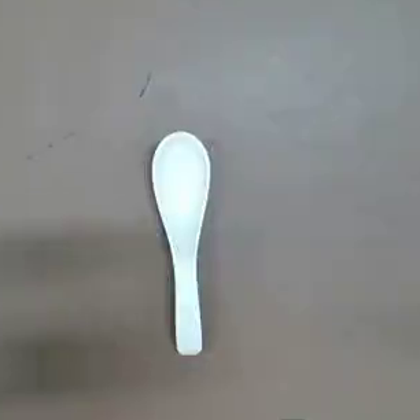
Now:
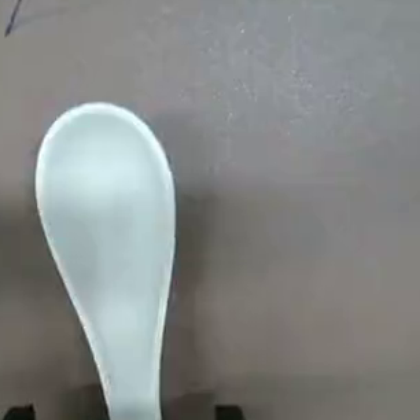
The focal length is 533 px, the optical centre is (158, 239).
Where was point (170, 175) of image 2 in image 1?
[209, 162]
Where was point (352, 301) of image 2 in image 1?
[281, 226]
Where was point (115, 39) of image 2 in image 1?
[186, 105]
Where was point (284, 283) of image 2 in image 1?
[252, 216]
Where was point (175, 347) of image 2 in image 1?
[201, 242]
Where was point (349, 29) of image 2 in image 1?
[286, 107]
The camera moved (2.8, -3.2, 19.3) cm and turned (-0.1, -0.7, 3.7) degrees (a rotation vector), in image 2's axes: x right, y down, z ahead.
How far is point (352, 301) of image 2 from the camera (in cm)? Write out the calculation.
Match in image 1: (281, 226)
Lens distortion: small
Corrected for the turn = (281, 226) rotated by (0.1, 0.7, -3.7) degrees = (287, 217)
Parallax in y = 217 − 301 = -84 px
Pixels from centre = 217 − 239 = -22 px
Depth = (focal length × move down − pixels from centre × move ahead) ÷ parallax = (533 × (-3.2) − (-22) × 19.3) ÷ (-84) = (-1705.6 − (-424.6)) ÷ (-84) = -1281 ÷ (-84) = 15.2 cm
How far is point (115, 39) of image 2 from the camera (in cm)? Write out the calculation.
Match in image 1: (186, 105)
Lens distortion: small
Corrected for the turn = (186, 105) rotated by (0.1, 0.7, -3.7) degrees = (184, 102)
Parallax in x = 184 − 115 = 69 px
Pixels from centre = 184 − 158 = 26 px
Depth = (focal length × move right − pixels from centre × move ahead) ÷ parallax = (533 × 2.8 − 26 × 19.3) ÷ 69 = (1492.4 − 501.8) ÷ 69 = 990.6 ÷ 69 = 14.4 cm
